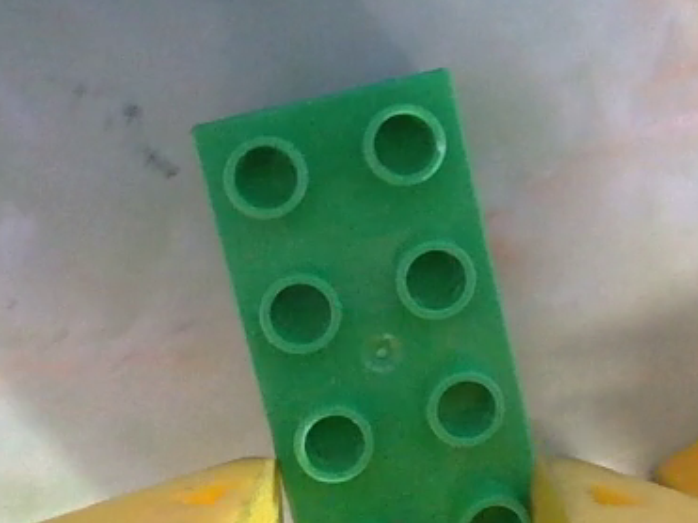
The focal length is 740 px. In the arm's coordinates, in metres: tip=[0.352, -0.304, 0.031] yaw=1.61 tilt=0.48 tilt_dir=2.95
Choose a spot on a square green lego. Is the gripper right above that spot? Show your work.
Square green lego: pixel (343, 198)
Going straight down, the gripper lands at: (403, 448)
Error right in the image ≈ -0.008 m
Error up in the image ≈ 0.032 m
Image right, in the arm's axes = (cos(yaw), sin(yaw)) = (cos(1.61), sin(1.61)) = (-0.039, 0.999)
Image up, in the arm's axes = (-sin(yaw), cos(yaw)) = (-0.999, -0.039)
Move = error right · image right + error up · image up = -0.008 · (-0.039, 0.999) + 0.032 · (-0.999, -0.039) = (-0.032, -0.009) m
Target = tip + move = (0.352, -0.304) + (-0.032, -0.009) = (0.320, -0.313) m
Distance to move = √((-0.032)² + (-0.009)²) = 0.033 m
Lined up (within 0.02 m)? 0.033 ≥ 0.02, so no
